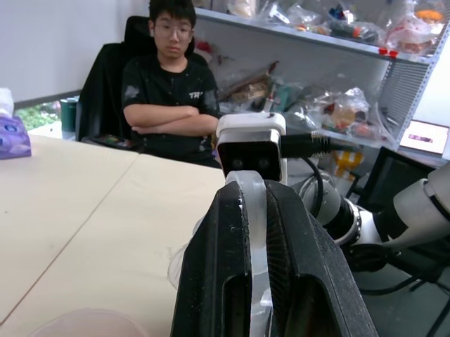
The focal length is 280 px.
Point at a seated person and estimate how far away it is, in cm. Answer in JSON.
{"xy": [173, 83], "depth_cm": 108.0}
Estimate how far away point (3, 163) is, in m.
0.51
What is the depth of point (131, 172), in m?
0.59
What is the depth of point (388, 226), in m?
0.33
